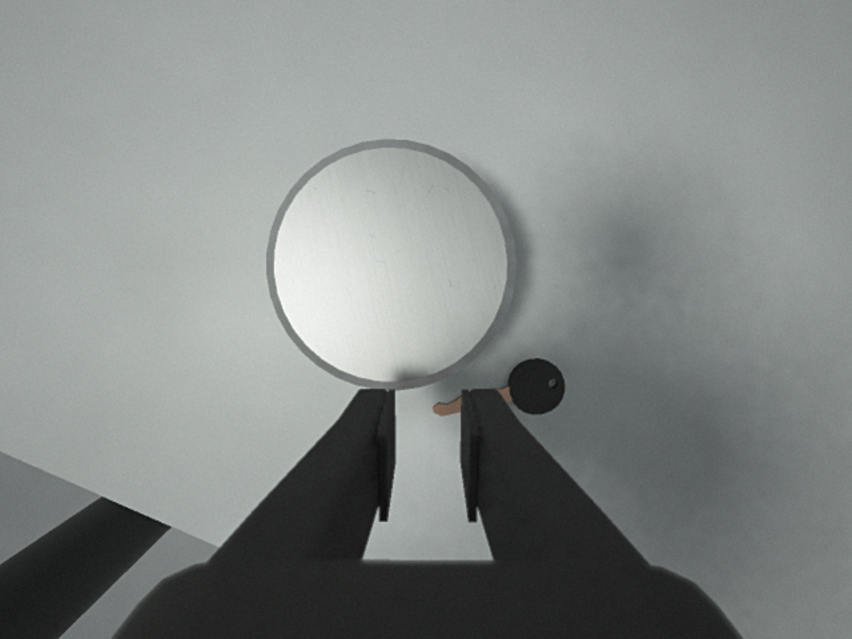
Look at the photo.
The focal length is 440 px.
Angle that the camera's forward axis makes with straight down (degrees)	5
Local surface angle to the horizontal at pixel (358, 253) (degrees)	0
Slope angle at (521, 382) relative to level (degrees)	0
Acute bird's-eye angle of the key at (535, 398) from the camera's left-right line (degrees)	22
